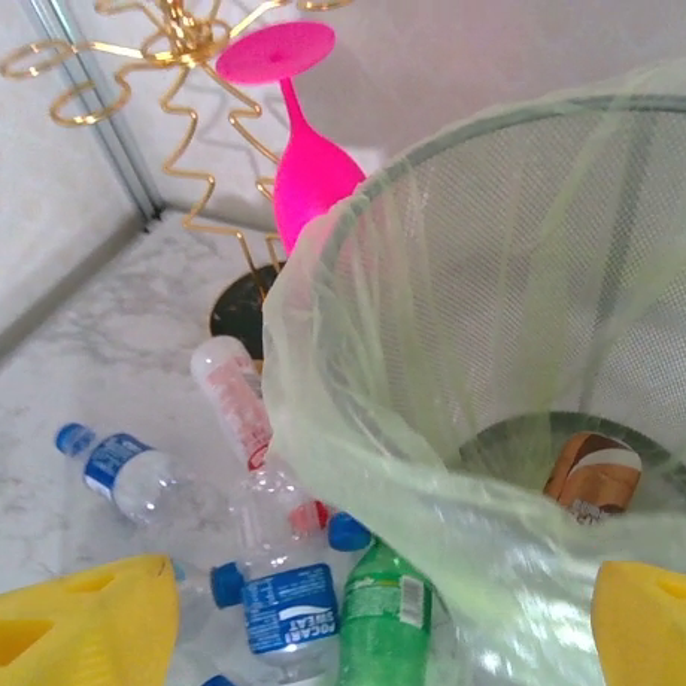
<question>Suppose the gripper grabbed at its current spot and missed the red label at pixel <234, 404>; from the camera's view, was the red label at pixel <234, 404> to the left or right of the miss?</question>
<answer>left</answer>
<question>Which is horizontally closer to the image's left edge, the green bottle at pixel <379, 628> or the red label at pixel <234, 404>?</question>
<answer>the red label</answer>
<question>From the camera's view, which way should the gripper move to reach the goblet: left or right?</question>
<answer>left</answer>
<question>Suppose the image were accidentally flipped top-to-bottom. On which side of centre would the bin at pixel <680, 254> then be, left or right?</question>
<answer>right</answer>
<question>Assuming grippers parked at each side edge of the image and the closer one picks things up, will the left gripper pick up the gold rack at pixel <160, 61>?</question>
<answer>yes</answer>
